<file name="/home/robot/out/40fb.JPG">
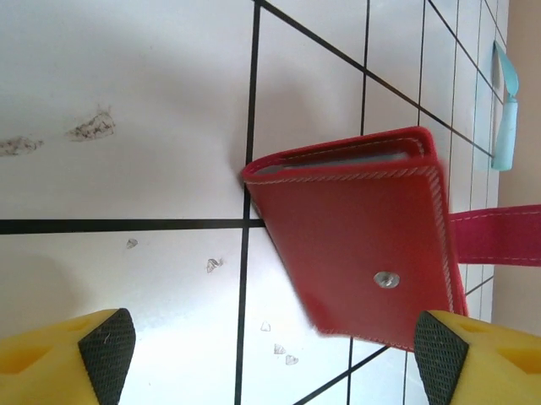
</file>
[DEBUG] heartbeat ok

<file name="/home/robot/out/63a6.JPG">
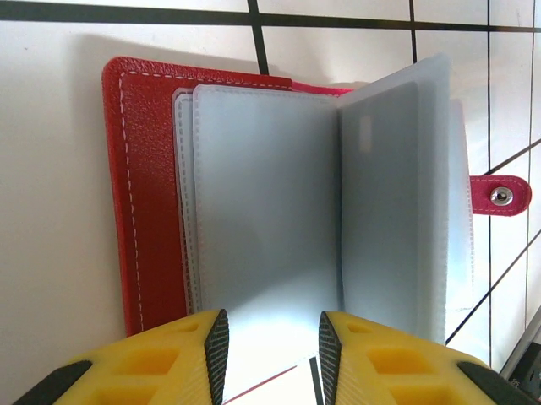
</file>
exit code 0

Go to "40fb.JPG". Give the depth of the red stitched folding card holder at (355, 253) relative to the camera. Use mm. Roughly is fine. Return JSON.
{"result_mm": 134}

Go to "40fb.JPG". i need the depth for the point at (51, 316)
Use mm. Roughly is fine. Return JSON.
{"result_mm": 95}

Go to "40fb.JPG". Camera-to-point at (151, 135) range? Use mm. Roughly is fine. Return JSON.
{"result_mm": 115}

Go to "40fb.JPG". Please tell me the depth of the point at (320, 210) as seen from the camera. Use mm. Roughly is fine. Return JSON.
{"result_mm": 128}

